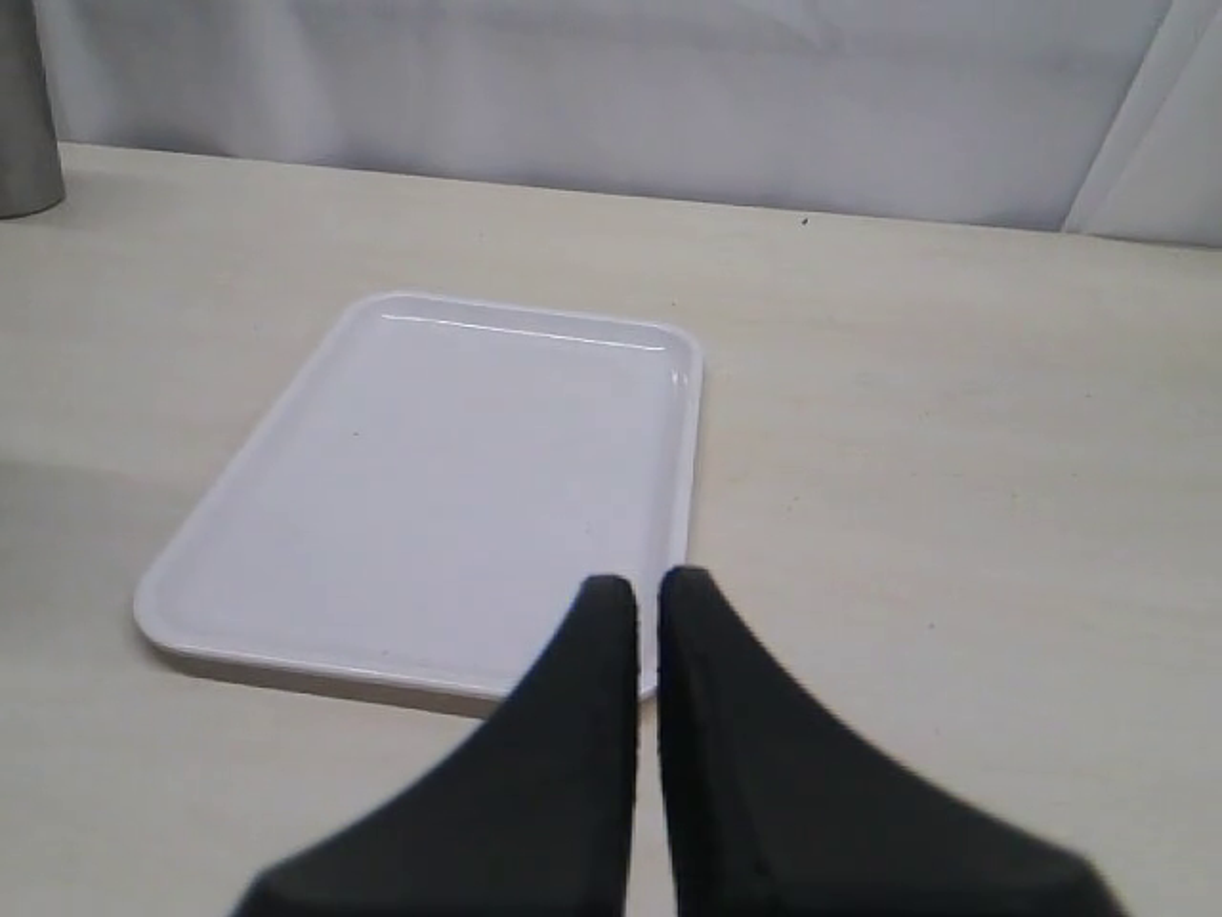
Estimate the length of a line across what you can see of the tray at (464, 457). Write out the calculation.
Actual size: about 19.9 cm
Opposite edges: (229, 465), (687, 527)
Apparent size = sqrt((687 - 229)^2 + (527 - 465)^2) = 462 px
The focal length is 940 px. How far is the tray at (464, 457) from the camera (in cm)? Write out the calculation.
Distance = focal length * actual size / apparent size = 940 * 19.9 / 462 = 40.5 cm
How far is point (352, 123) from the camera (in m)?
0.71
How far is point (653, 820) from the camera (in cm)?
30.6
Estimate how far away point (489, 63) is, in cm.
67.7
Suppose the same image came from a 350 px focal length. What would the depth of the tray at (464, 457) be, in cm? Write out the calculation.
Distance = focal length * actual size / apparent size = 350 * 19.9 / 462 = 15.1 cm
